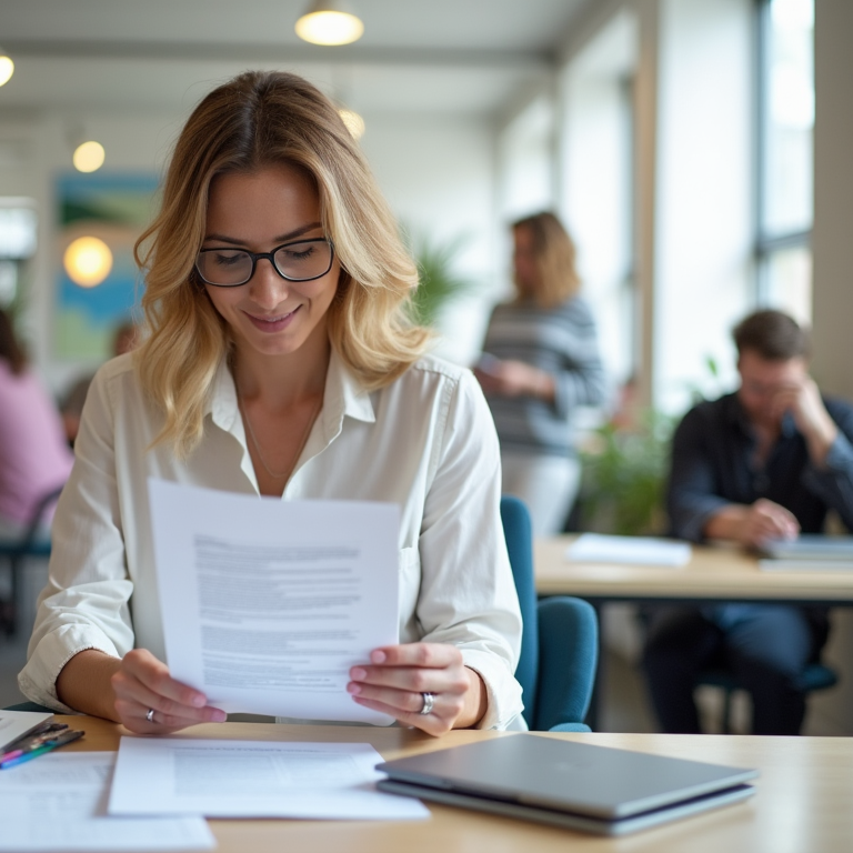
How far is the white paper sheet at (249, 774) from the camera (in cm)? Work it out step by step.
Opposite edges: (108, 798), (421, 804)
Real span ≈ 31.2 cm
Apparent span = sqrt((421 - 108)^2 + (804 - 798)^2) = 313 px
Focal length ≈ 1150 px
Depth = focal length * real span / apparent span = 1150 * 31.2 / 313 = 114.6 cm
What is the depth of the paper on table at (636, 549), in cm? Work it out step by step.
Opposite edges: (569, 546), (691, 554)
Real span ≈ 30.2 cm
Apparent span = sqrt((691 - 569)^2 + (554 - 546)^2) = 122 px
Depth = focal length * real span / apparent span = 1150 * 30.2 / 122 = 284.7 cm
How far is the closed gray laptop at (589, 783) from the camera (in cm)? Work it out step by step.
Opposite edges: (378, 785), (755, 773)
Real span ≈ 36.1 cm
Apparent span = sqrt((755 - 378)^2 + (785 - 773)^2) = 377 px
Depth = focal length * real span / apparent span = 1150 * 36.1 / 377 = 110.1 cm
